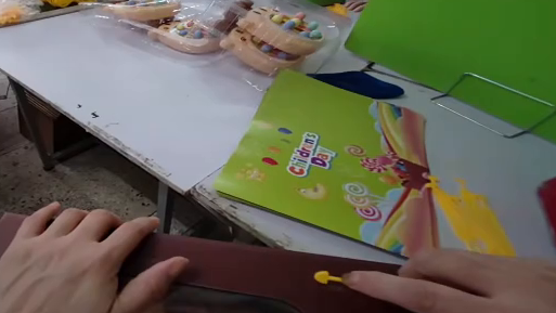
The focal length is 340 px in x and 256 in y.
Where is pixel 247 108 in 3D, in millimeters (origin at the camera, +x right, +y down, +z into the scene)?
(-53, -118, 650)

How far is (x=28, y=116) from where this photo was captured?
903 millimetres

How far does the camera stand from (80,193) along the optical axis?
1136 mm

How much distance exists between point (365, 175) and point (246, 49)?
394 millimetres

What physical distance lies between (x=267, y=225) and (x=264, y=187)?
0.225 ft

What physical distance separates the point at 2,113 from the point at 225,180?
148.0 cm

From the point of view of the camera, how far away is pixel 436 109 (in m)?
0.76

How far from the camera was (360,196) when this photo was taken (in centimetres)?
54.1

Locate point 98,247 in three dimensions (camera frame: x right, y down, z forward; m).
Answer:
(-0.112, 0.080, 0.208)

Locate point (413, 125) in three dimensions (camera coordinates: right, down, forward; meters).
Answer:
(0.222, -0.077, 0.706)

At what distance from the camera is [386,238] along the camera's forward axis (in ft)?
1.62

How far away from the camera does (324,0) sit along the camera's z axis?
46.46 inches

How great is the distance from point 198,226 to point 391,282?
96.1 centimetres

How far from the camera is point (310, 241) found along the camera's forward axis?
1.519 feet

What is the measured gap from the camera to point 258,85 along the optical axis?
2.268 feet

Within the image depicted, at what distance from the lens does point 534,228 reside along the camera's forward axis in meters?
0.59
